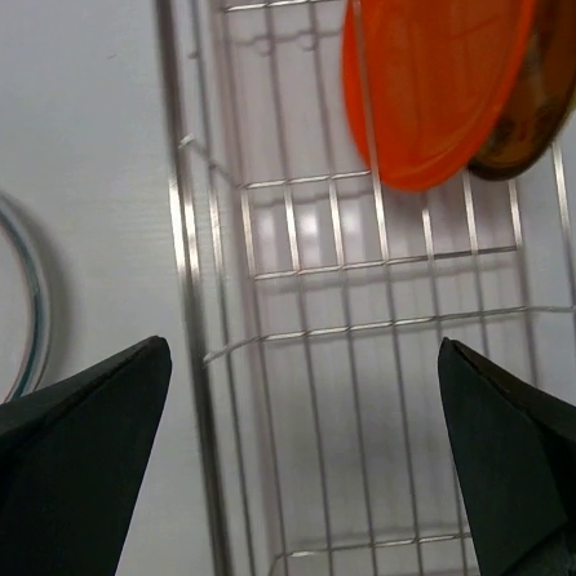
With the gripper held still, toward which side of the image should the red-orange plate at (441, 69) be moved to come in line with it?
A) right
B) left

B

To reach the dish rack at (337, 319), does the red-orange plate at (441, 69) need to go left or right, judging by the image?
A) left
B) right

A

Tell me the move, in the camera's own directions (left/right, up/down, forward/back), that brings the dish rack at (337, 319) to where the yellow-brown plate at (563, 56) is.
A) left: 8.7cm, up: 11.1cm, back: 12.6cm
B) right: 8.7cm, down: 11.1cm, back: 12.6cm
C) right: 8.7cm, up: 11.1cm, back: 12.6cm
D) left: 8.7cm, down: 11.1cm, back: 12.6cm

C

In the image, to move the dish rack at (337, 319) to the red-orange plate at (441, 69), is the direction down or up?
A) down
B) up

B

